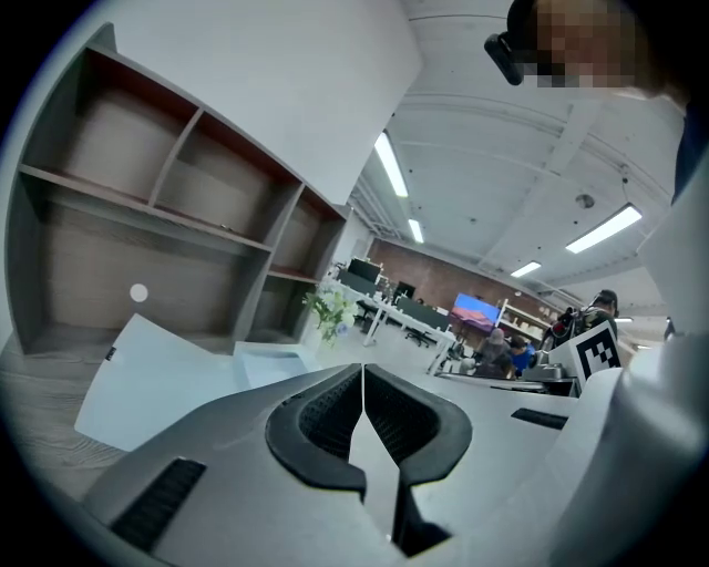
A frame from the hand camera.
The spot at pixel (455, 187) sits 2.17 meters from the camera.
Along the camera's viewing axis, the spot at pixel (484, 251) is 3.59 meters out.
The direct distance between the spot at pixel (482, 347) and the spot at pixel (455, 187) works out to 2.53 meters.
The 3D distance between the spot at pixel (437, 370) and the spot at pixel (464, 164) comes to 2.99 meters.
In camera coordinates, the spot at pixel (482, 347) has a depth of 2.21 meters.
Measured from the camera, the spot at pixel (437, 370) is 2.35 meters away.
